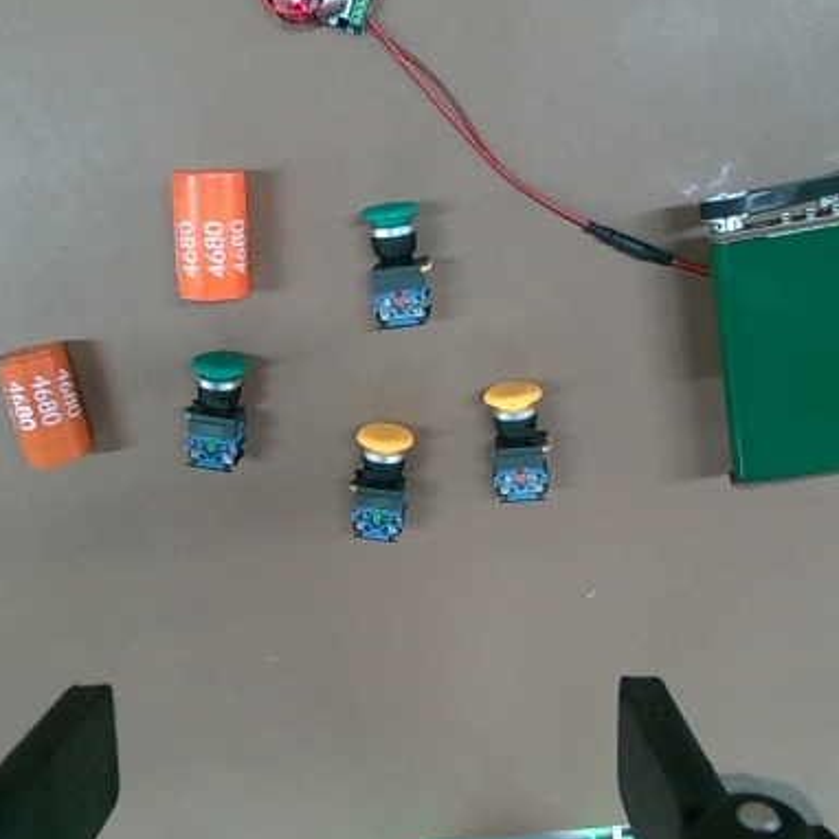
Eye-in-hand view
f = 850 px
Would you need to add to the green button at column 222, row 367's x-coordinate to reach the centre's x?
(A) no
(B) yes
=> (B) yes
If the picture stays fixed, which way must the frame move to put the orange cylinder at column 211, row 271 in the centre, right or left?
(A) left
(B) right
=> (A) left
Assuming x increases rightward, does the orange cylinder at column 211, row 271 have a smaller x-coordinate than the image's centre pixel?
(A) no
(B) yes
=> (B) yes
